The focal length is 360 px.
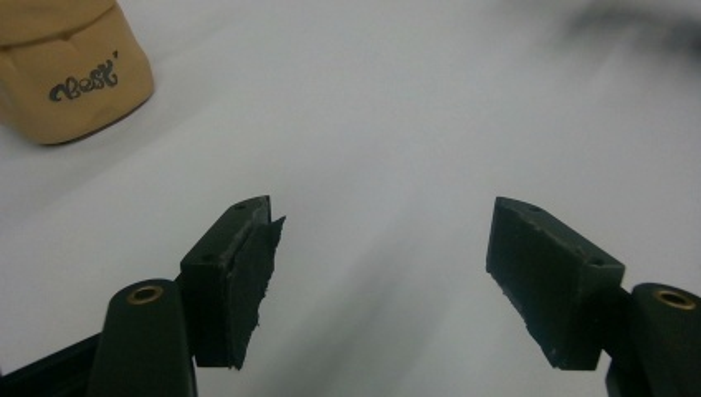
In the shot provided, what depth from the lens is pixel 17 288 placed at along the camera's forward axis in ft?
0.52

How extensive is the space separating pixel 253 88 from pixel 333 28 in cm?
9.3

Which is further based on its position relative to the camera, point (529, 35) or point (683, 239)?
point (529, 35)

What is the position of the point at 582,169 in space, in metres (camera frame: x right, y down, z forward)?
(0.152, -0.019, 0.234)

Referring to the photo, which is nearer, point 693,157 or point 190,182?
point 190,182

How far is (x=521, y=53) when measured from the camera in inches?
11.75

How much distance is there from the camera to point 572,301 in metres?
0.07

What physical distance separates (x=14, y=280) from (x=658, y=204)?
35.3 cm

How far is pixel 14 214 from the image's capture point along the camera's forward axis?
17.6 centimetres

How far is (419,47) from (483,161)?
118mm

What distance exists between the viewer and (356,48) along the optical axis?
27.7 cm

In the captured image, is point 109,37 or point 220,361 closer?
point 220,361

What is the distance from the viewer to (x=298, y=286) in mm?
172

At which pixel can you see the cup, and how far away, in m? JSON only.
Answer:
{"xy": [71, 70], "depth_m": 0.175}

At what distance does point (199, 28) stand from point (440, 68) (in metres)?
0.19

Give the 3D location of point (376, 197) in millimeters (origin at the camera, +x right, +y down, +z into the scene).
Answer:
(14, -1, 205)

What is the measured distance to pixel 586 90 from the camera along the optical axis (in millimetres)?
281

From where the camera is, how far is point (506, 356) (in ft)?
0.54
